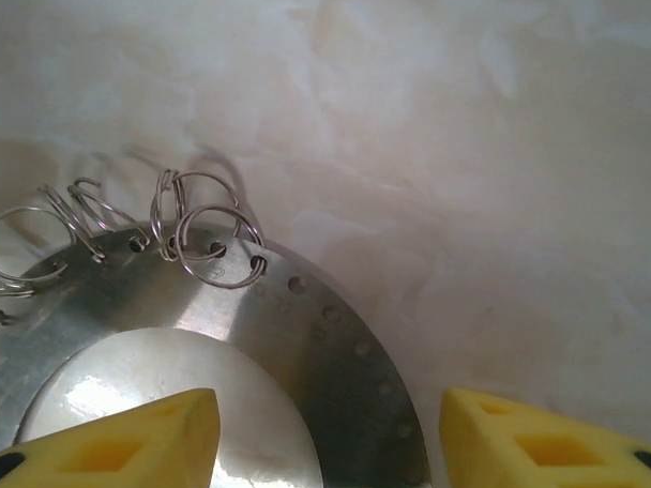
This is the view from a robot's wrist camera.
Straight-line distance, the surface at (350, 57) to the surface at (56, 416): 5.0 inches.
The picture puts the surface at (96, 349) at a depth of 4.5 inches.
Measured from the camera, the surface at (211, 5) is 4.7 inches away.
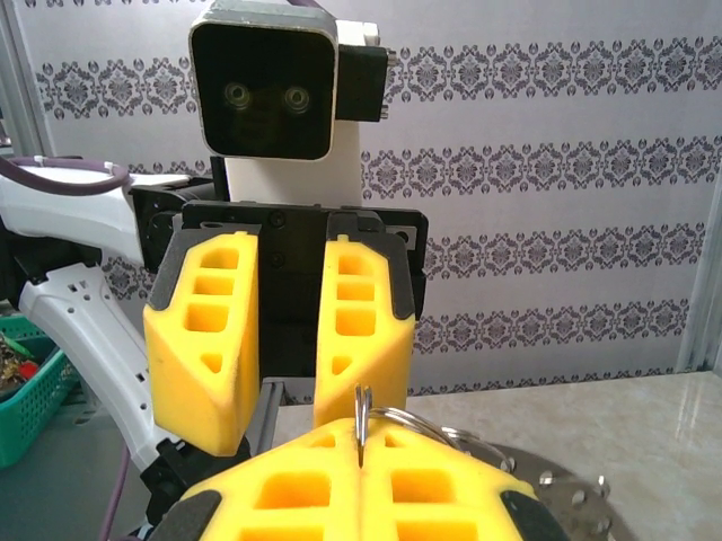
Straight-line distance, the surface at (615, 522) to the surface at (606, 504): 0.9 inches.
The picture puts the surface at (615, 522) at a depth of 18.2 inches.
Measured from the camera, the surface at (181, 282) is 4.8 inches away.
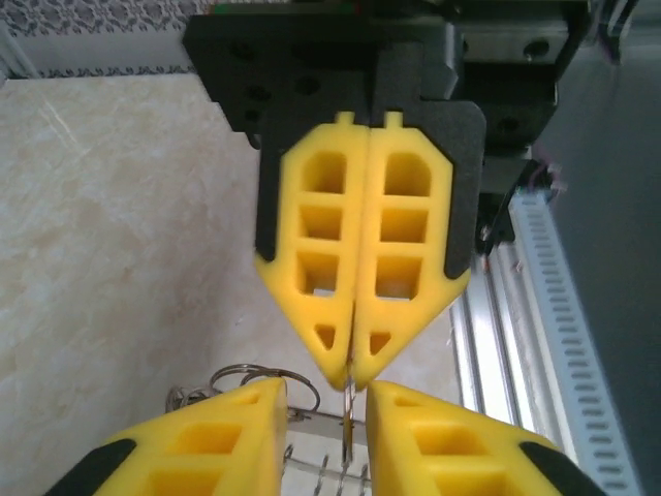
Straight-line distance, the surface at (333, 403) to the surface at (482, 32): 13.1 inches.
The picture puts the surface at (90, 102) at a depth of 25.7 inches.
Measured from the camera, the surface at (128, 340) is 16.5 inches away.
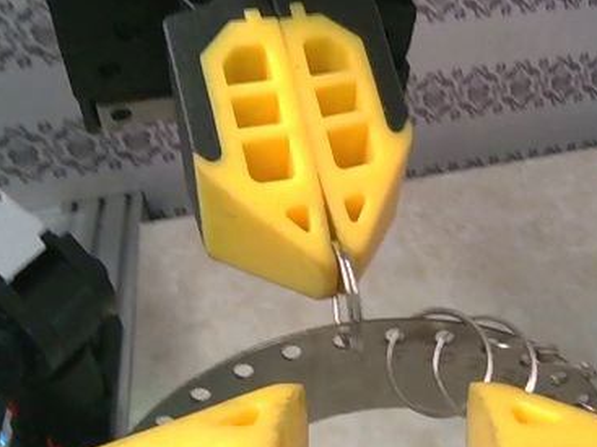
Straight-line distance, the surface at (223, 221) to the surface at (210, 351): 17.2 inches.
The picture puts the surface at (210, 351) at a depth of 22.2 inches.
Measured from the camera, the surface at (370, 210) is 5.5 inches away.
